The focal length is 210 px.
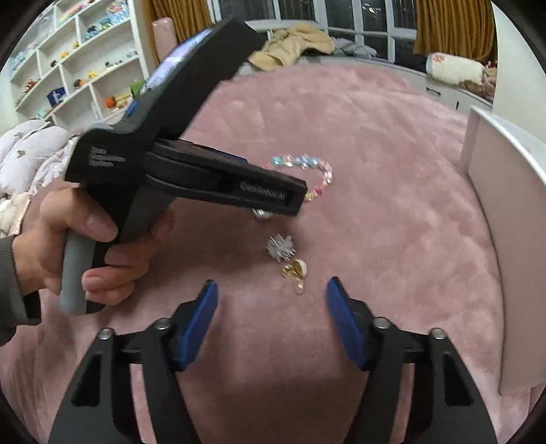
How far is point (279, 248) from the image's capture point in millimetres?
153

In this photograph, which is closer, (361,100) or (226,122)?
(226,122)

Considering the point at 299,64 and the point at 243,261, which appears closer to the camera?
the point at 243,261

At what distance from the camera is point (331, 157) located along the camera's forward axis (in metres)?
0.217

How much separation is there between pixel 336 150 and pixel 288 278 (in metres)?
0.165

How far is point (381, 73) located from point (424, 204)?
0.572 metres

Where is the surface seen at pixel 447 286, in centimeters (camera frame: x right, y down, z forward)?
(12.1, 4.1, 10.3)

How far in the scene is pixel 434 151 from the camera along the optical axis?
0.214m

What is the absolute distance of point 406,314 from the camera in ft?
0.330

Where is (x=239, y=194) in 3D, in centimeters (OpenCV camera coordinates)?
(-1.6, -1.5, 9.7)

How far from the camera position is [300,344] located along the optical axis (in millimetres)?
104

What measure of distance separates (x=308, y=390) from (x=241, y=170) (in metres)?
0.117

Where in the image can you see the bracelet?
(306, 170)

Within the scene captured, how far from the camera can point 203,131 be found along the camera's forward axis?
0.952ft

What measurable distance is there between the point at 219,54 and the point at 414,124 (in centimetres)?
34.4

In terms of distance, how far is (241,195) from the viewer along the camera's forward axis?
0.321ft

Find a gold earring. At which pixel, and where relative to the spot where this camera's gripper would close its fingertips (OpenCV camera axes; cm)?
(295, 269), offset (1.4, -0.8, 1.1)

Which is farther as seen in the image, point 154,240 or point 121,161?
point 154,240

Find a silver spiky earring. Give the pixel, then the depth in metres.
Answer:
(280,247), 0.153 metres

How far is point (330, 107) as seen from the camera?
306mm
